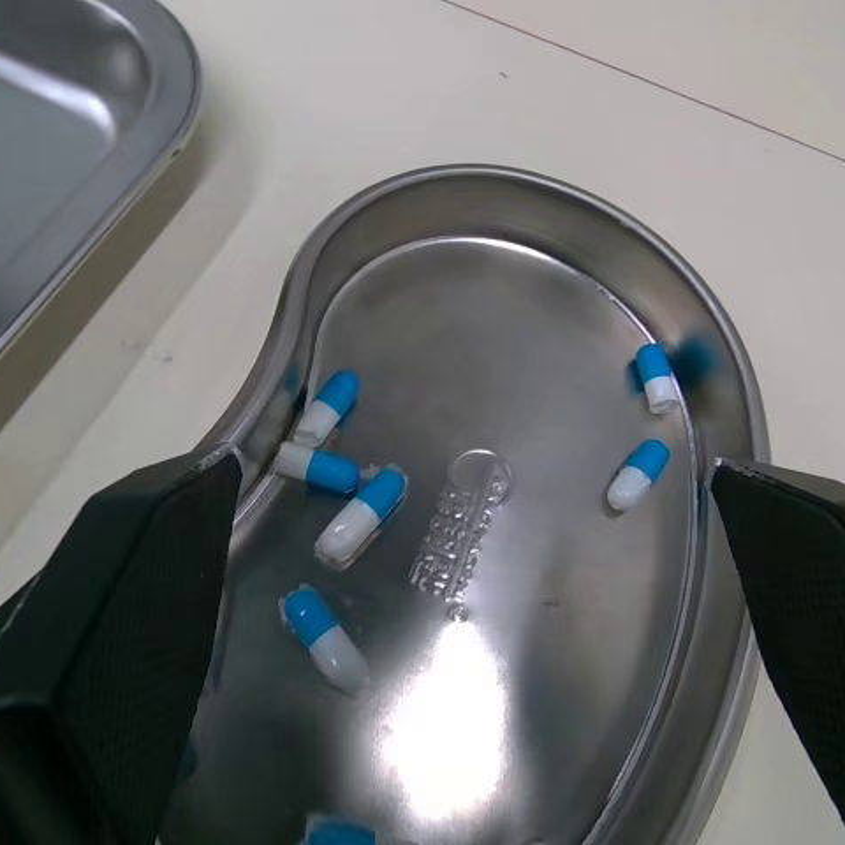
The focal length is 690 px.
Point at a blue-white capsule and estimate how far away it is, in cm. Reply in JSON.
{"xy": [655, 370], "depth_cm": 17.2}
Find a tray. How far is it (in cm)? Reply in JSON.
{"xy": [557, 696], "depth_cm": 13.7}
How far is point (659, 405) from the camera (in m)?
0.170
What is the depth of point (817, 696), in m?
0.075
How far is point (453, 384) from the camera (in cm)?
16.7
